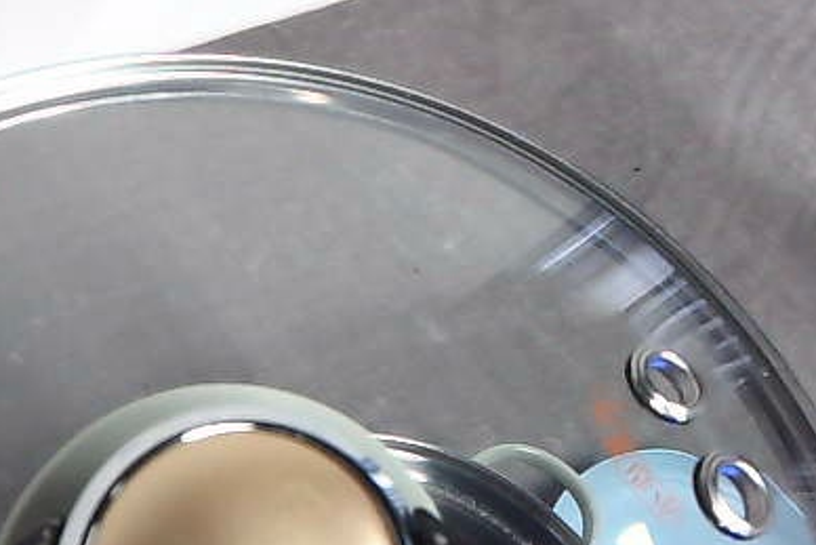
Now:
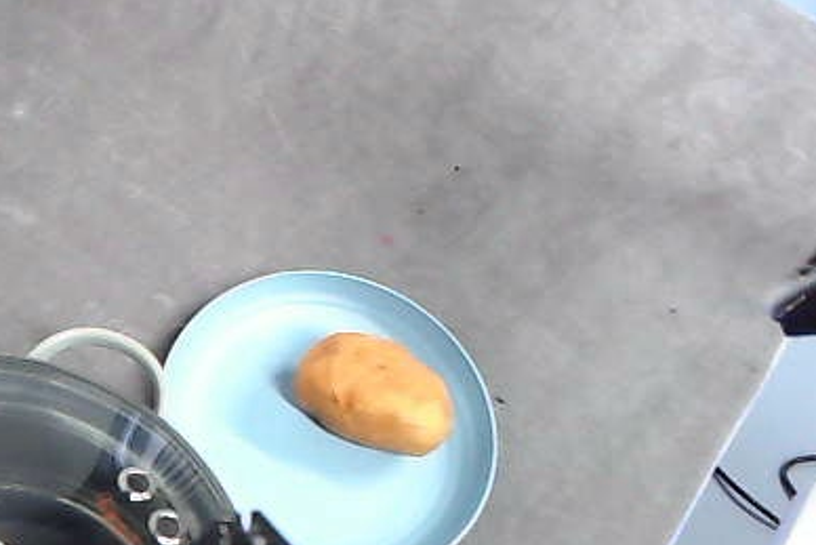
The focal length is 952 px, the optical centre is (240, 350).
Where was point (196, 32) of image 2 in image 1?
hidden
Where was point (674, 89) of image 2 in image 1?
out of view
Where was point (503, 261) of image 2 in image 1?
out of view
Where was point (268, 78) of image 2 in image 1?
hidden
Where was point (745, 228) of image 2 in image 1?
out of view
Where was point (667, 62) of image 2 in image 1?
out of view
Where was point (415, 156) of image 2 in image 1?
out of view
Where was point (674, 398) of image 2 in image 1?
out of view
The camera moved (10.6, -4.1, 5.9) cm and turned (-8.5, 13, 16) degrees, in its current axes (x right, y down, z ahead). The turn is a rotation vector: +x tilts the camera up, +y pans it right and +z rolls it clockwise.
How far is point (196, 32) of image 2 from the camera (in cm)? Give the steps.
Match in image 1: hidden, so can't triangulate
Depth by eye ≈ 72.7 cm
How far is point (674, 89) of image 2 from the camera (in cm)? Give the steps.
Match in image 1: out of view, so can't triangulate
Depth by eye ≈ 76.1 cm
